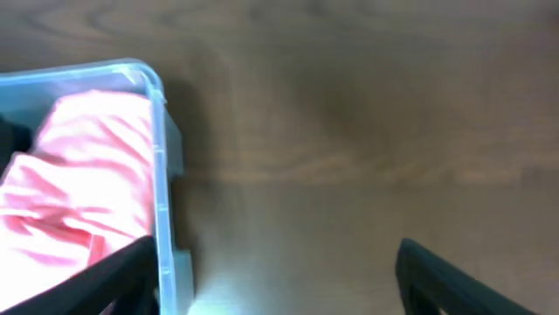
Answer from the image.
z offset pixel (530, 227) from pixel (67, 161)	13.2 cm
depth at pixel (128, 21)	41.3 cm
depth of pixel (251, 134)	39.0 cm
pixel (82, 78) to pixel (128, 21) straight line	18.8 cm
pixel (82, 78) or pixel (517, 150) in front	pixel (82, 78)
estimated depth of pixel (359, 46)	42.1 cm
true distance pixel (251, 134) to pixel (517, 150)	37.9 cm
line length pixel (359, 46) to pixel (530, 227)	34.2 cm
